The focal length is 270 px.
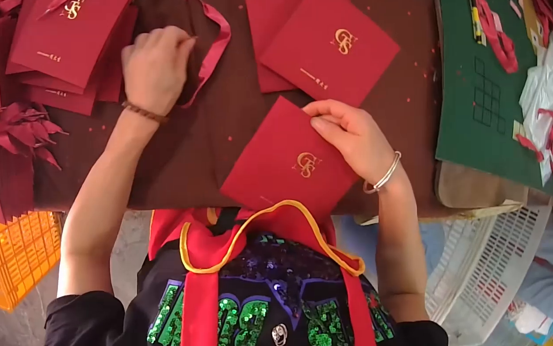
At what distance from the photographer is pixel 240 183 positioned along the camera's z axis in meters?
0.34

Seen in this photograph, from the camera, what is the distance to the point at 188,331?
0.15 m

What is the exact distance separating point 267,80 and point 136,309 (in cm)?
29.3

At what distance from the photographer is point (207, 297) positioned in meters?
0.18

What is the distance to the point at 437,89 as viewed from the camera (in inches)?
14.64

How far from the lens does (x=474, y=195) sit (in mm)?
405

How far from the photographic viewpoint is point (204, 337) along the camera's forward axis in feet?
0.49

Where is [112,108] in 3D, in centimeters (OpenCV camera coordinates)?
(-22.2, -9.6, 32.0)

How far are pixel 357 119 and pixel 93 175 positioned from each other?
0.29 m

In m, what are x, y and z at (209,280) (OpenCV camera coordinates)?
(-0.049, 0.080, 0.188)

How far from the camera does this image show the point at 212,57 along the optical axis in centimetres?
32.0

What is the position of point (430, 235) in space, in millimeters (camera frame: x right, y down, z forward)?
(458, 167, 695)

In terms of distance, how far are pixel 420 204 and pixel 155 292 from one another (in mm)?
420

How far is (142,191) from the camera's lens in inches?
14.20

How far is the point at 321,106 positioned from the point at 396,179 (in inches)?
4.43

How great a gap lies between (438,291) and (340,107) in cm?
77.8

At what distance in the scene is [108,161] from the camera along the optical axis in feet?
0.85
